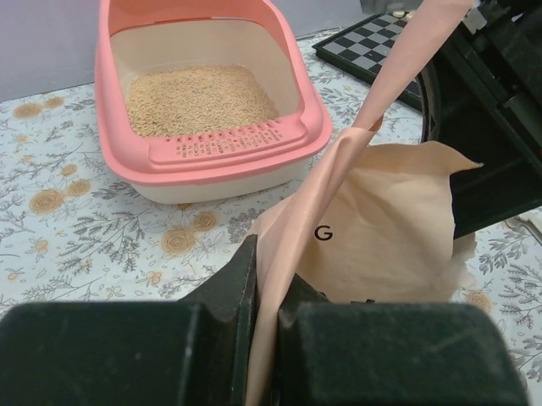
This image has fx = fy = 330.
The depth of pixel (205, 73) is 60cm.
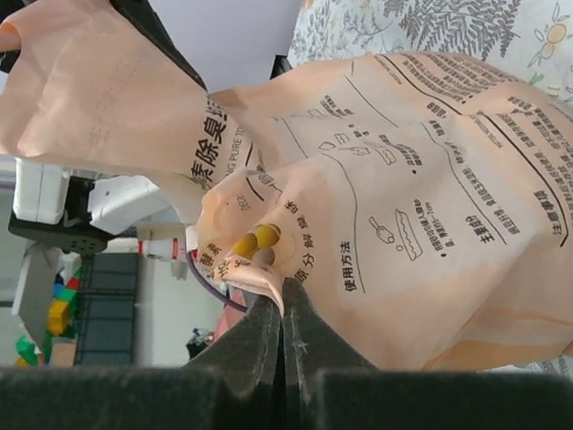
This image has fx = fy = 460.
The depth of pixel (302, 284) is 15cm.
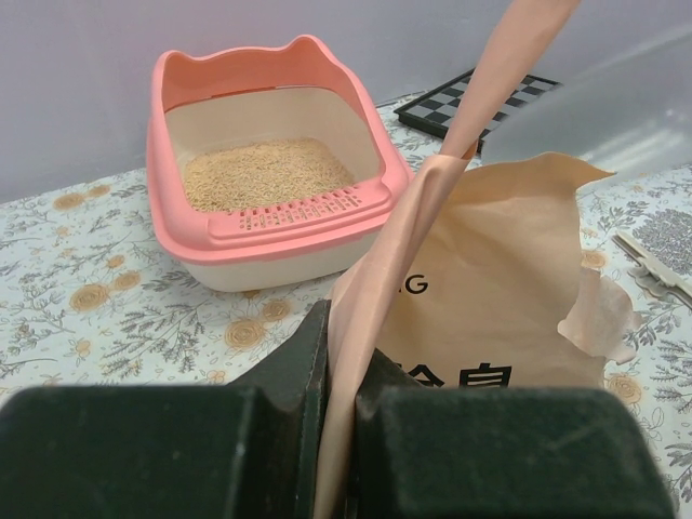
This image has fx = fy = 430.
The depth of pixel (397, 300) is 14cm.
